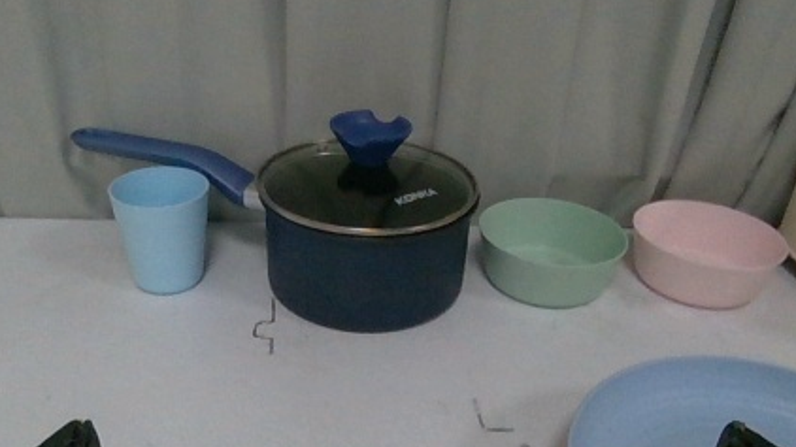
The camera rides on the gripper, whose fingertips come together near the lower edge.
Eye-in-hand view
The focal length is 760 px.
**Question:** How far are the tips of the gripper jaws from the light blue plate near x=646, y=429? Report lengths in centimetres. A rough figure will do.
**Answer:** 41 cm, roughly.

